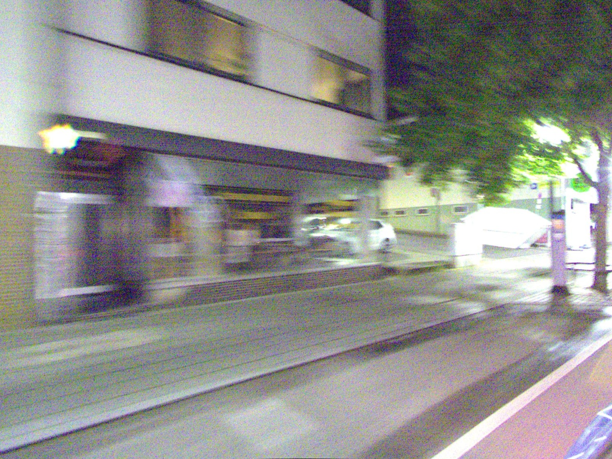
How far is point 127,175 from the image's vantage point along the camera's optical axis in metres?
8.19

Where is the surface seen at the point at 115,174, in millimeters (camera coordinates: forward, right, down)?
(8104, -4068, -1133)

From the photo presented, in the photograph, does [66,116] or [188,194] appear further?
[188,194]

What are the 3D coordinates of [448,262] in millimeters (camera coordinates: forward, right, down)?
(12817, 4823, 1063)

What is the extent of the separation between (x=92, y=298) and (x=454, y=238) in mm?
10678

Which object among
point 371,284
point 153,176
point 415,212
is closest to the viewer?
point 153,176

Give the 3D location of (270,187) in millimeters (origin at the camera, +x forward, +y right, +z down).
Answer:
(8264, -768, -887)

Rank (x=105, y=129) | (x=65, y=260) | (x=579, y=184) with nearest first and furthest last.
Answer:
(x=105, y=129), (x=65, y=260), (x=579, y=184)

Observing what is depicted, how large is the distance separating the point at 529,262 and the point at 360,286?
8569mm

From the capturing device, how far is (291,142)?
8.65 m

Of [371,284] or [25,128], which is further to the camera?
[371,284]

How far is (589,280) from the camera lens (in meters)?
9.77

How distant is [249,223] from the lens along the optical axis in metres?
13.6

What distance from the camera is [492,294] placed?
328 inches

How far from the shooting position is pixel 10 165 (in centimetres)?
534

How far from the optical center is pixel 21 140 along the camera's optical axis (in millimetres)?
5436

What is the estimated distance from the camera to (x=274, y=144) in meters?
8.36

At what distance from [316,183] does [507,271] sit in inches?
275

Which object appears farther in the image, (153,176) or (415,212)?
(415,212)

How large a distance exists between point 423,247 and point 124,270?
44.4 feet

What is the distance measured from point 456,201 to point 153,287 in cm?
2412

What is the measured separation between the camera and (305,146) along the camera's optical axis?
8927 millimetres

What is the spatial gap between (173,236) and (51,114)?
2.64 metres
